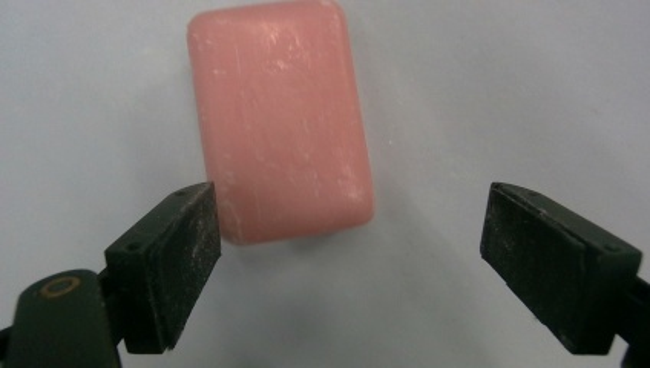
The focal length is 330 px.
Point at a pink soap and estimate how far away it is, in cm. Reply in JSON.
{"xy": [287, 166], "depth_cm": 10.2}
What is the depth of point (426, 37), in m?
0.14
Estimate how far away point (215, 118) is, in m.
0.10
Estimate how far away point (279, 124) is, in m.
0.10
